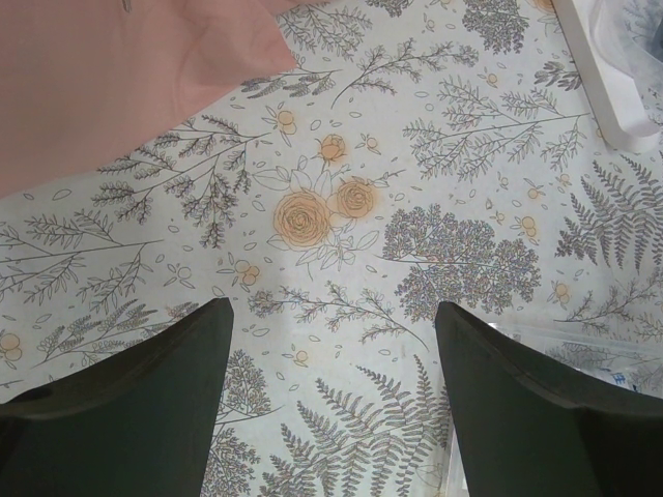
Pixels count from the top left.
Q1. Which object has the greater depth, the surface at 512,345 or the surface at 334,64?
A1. the surface at 334,64

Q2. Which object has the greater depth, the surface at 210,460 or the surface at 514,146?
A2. the surface at 514,146

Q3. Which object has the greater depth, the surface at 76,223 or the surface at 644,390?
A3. the surface at 644,390

